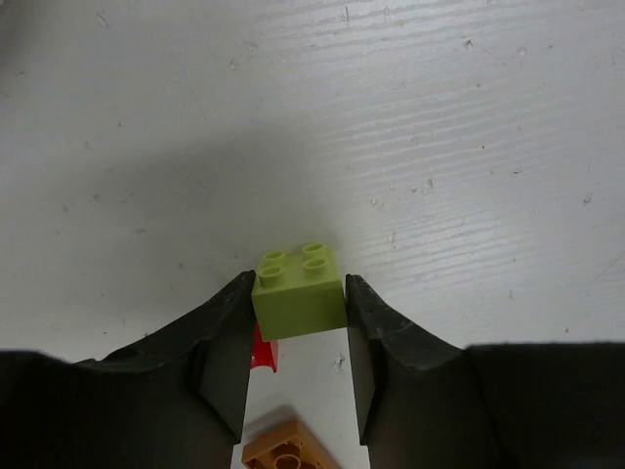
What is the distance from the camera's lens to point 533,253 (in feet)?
0.541

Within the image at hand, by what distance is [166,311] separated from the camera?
16.5cm

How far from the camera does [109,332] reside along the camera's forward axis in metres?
0.167

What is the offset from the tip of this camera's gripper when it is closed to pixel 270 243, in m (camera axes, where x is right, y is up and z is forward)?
(-0.012, 0.015, 0.007)

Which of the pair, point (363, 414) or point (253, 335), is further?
point (253, 335)

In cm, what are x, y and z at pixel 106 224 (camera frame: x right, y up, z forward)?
(-8.2, 0.6, 15.0)

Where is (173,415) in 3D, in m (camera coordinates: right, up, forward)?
(-0.023, -0.029, 0.062)

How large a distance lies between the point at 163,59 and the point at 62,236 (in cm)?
8.1

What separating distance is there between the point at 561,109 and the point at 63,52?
181 mm

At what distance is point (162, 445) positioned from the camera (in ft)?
0.206

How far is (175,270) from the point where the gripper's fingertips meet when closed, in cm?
5.3

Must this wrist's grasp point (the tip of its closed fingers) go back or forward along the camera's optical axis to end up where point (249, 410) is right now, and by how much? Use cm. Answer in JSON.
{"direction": "forward", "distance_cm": 3.7}

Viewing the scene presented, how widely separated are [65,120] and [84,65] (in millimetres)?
21

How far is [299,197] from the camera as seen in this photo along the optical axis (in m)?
0.151

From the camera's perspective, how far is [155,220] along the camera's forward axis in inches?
5.94

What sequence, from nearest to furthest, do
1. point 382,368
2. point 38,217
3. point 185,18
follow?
point 382,368
point 185,18
point 38,217

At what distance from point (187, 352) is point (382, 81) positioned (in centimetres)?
11.3

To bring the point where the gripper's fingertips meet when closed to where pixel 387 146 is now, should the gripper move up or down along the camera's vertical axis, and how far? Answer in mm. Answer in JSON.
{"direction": "up", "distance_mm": 52}

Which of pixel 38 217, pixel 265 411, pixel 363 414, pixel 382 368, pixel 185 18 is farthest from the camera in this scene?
pixel 265 411

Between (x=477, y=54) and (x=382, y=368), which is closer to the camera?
(x=382, y=368)

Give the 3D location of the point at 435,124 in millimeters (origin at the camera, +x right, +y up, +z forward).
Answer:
(45, 44, 144)

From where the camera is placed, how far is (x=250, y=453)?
18.5cm

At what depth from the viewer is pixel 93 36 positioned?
128 millimetres

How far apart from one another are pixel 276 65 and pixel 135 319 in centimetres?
12.0

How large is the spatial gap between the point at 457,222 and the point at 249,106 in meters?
0.095

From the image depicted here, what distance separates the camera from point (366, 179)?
0.150m

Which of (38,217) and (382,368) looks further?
(38,217)
